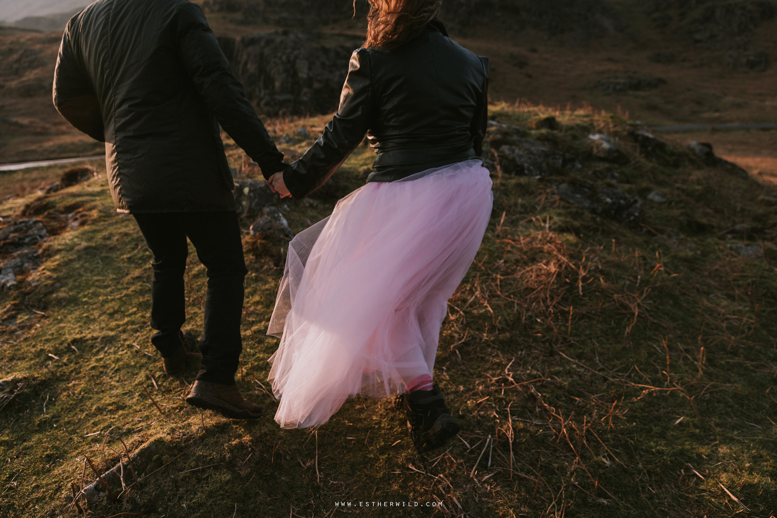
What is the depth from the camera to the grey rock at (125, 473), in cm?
184.1
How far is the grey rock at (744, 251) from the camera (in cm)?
419.1
